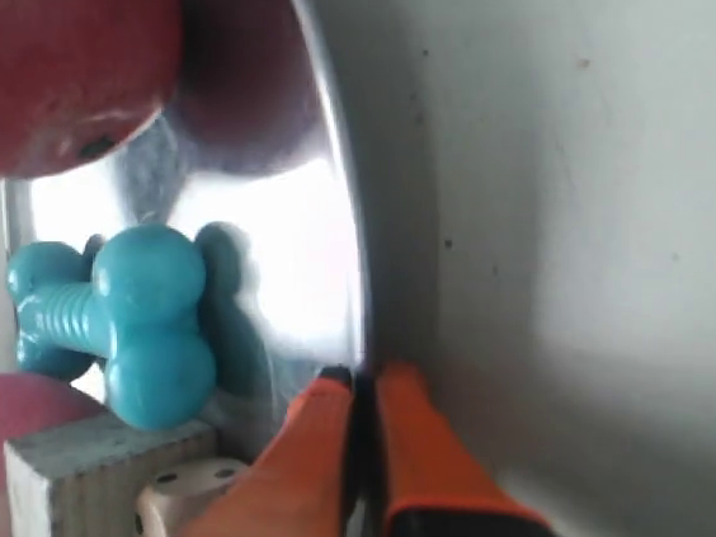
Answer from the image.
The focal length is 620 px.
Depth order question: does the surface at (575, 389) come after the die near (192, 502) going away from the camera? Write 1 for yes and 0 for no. 0
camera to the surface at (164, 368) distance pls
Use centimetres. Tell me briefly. The surface at (164, 368) is at a depth of 15.4 centimetres.
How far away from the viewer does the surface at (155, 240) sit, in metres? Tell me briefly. The z-distance from the camera to the surface at (155, 240) is 0.157 metres.
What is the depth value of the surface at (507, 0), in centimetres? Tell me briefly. Seen from the camera, the surface at (507, 0) lies at a depth of 11.2 centimetres.
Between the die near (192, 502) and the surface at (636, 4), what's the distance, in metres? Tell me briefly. As the crow flies, the die near (192, 502) to the surface at (636, 4) is 0.131 metres.
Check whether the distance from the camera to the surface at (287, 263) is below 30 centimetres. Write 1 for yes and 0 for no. 1
